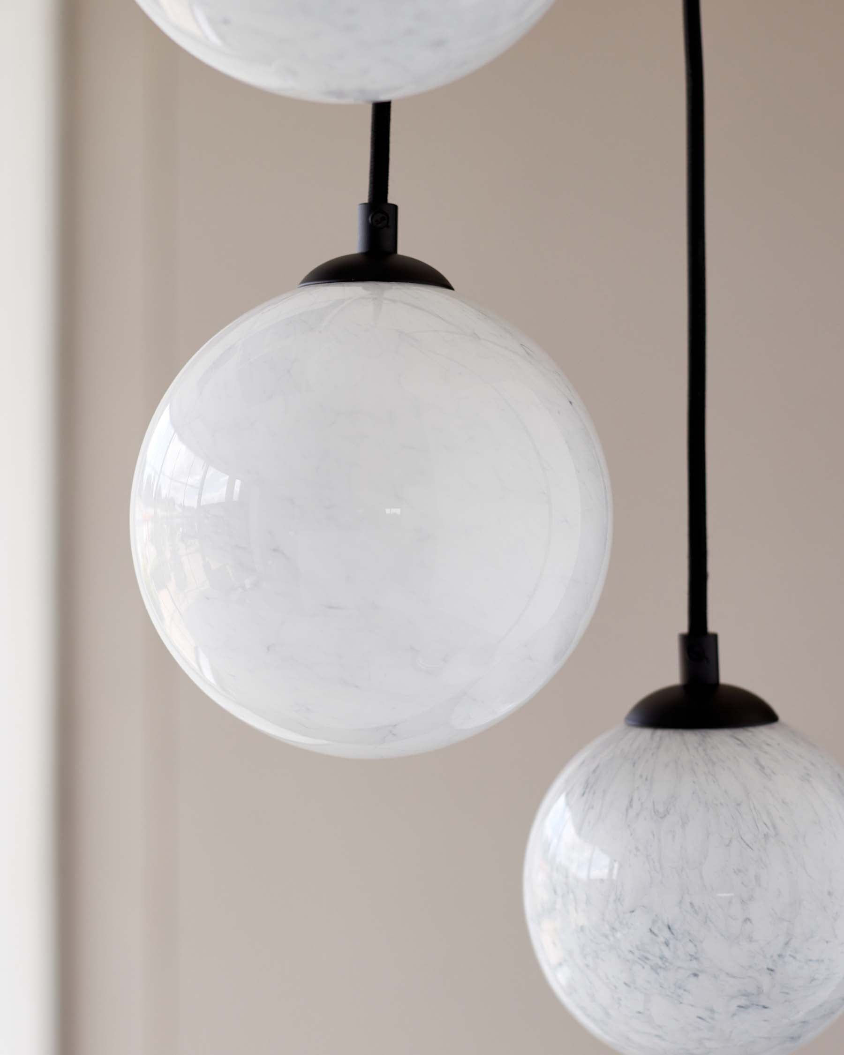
Query: How wide must the gripper open to fit around the black fabric cord @ (379, 154)? Roughly is fine. Say it as you would aloud.
Result: Seven millimetres
Query: Find the depth of the black fabric cord @ (379, 154). Roughly is fine. Say it as you would aloud.
Result: Six hundred sixty millimetres
